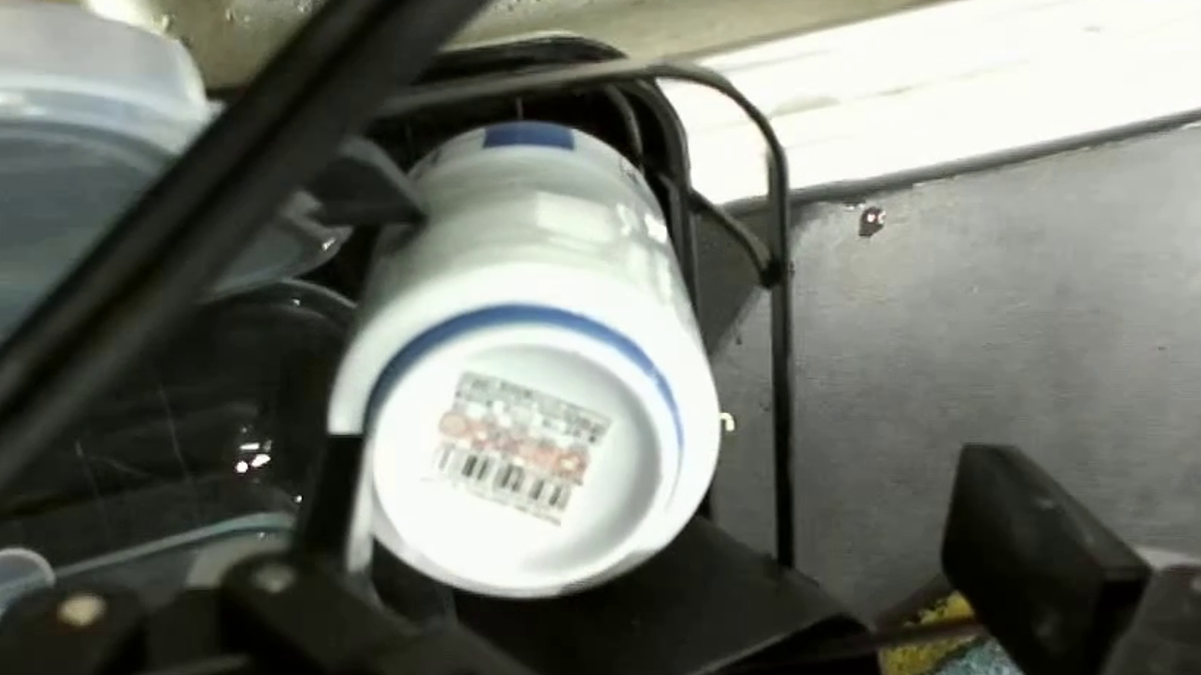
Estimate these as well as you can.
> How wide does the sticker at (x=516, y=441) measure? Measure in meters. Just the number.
0.028
